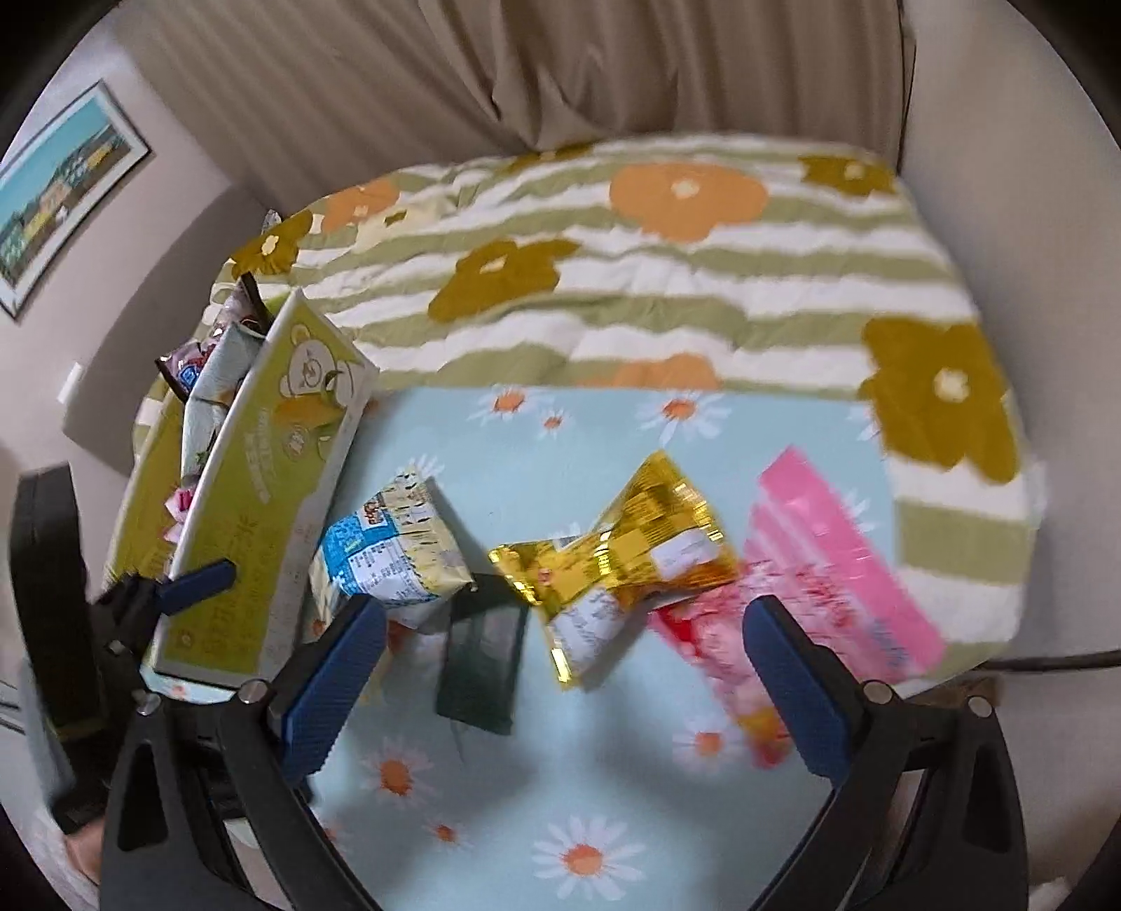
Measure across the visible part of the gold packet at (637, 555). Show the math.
Actual size ~ 10.1 cm
Edges: (542, 613), (712, 510)
Apparent size = sqrt((712 - 542)**2 + (613 - 510)**2) = 199 px
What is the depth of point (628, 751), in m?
0.189
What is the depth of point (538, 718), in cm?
21.0
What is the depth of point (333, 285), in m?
0.866
